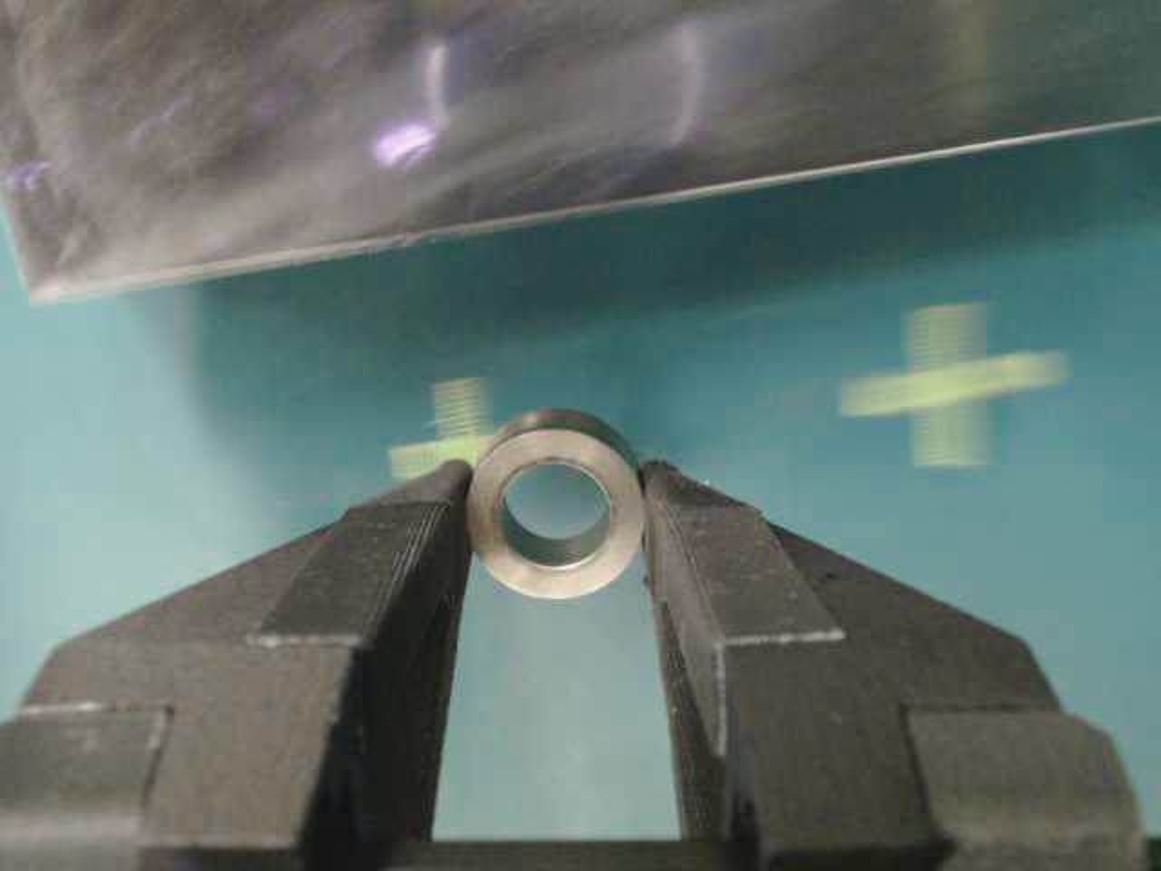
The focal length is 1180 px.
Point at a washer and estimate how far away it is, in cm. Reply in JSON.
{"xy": [541, 567], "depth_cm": 16.0}
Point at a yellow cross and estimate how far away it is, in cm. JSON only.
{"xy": [949, 381], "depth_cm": 17.8}
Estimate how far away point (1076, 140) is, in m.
0.166
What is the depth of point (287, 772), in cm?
7.9
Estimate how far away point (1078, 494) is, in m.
0.184
